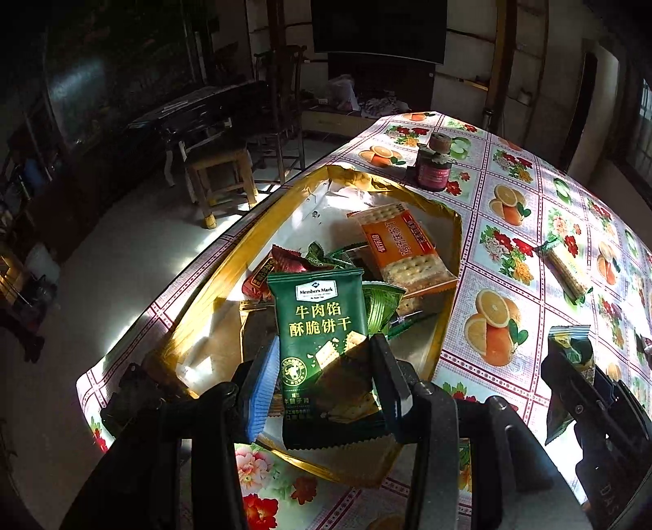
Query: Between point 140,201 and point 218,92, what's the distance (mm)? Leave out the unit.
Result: 1281
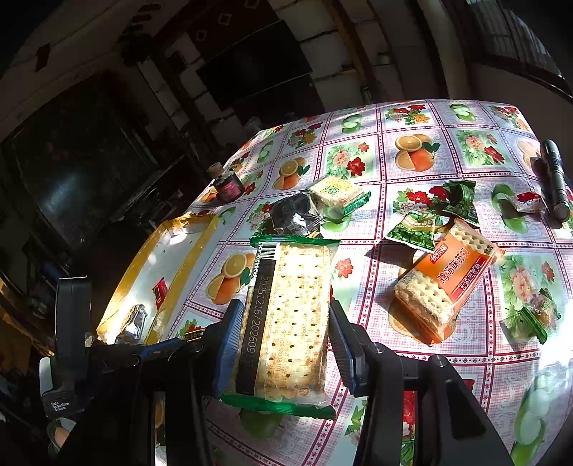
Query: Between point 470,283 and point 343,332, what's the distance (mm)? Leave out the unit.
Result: 139
